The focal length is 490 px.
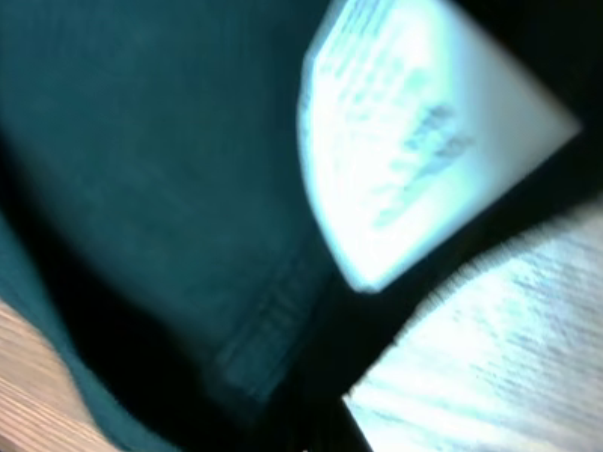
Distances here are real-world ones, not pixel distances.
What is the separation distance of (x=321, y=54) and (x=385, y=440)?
0.371 ft

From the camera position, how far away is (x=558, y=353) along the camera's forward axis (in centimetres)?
11.0

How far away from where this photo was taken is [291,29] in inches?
4.02

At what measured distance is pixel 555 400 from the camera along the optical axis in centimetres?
11.6

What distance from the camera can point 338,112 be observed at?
0.10 meters

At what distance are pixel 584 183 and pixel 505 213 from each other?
0.050 feet

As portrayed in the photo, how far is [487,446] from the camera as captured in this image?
0.433 ft

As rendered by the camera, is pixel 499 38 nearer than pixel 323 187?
Yes

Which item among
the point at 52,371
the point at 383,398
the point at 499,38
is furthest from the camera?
the point at 52,371

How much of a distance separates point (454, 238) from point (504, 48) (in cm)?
4.0

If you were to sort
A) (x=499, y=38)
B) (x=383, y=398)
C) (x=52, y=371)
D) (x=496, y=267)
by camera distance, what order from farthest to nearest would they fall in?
1. (x=52, y=371)
2. (x=383, y=398)
3. (x=496, y=267)
4. (x=499, y=38)

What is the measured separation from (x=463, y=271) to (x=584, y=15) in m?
0.06

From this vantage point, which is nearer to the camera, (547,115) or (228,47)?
(547,115)

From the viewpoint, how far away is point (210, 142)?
127 millimetres

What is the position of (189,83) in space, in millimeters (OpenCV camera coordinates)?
(-28, -35, 121)

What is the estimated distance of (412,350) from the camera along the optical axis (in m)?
0.13

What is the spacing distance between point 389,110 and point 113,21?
7.4 centimetres

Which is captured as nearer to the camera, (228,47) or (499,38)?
(499,38)

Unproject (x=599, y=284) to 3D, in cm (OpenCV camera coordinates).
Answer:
(6.1, 1.2, 10.0)

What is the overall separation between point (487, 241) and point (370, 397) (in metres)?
0.06

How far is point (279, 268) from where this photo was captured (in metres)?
0.14

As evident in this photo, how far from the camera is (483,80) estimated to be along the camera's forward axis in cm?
8.9

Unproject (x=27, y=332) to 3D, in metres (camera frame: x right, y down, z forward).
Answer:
(-0.116, 0.045, 0.207)
